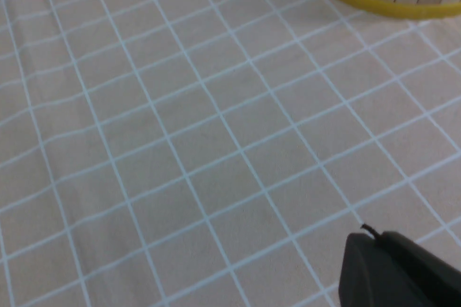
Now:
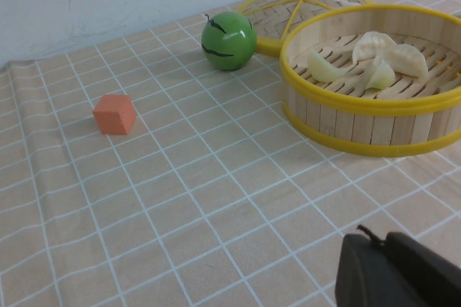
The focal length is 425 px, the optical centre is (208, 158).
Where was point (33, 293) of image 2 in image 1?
[20, 155]
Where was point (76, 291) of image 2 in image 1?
[64, 155]
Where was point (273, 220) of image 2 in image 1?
[276, 89]
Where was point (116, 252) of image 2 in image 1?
[105, 115]
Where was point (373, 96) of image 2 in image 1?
out of view
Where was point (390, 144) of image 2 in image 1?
[417, 2]
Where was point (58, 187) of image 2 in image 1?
[37, 39]
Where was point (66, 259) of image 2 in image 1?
[52, 120]
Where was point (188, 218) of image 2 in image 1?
[183, 81]
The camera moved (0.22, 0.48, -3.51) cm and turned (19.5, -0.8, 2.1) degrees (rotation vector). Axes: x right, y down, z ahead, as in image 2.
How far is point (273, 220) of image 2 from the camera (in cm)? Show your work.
Same point in image 1: (276, 89)
Lens distortion: small
With the camera's turn undone = (276, 89) rotated by (-19.5, 0.8, -2.1) degrees = (282, 232)
Disparity in y = 232 - 220 = 12 px
Pixels from centre = 232 - 158 = 74 px
Depth = (focal length × move down - pixels from centre × move ahead) / disparity = (425 × 0.48 - 74 × (-3.51)) / 12 = (204 - (-259.74)) / 12 = 463.74 / 12 = 38.6 cm
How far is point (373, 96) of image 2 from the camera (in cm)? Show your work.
Same point in image 1: out of view, so can't triangulate
Estimated depth ≈ 45.7 cm
